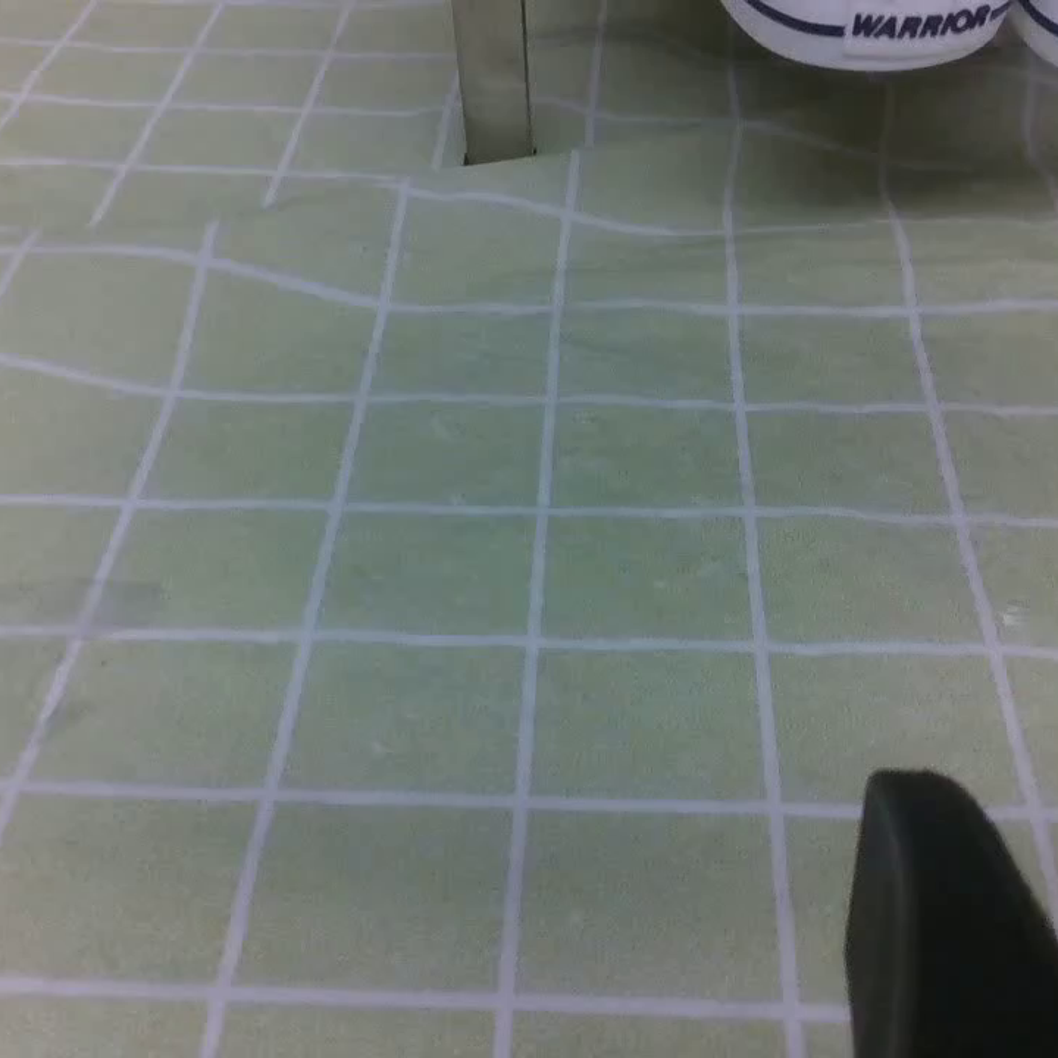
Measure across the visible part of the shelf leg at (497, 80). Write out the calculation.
Actual span ≈ 2.1 cm
Endpoints: (457, 83), (531, 78)
Span in pixels = √((531 − 457)² + (83 − 78)²) = 74 px
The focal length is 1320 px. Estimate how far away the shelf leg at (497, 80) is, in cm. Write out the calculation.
Distance = focal length × actual span / span in pixels = 1320 × 2.1 / 74 = 37.5 cm
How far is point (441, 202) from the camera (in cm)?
38.1
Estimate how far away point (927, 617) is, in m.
0.282
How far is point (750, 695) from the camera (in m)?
0.268
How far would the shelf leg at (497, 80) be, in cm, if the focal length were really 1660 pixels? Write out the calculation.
Distance = focal length × actual span / span in pixels = 1660 × 2.1 / 74 = 47.1 cm
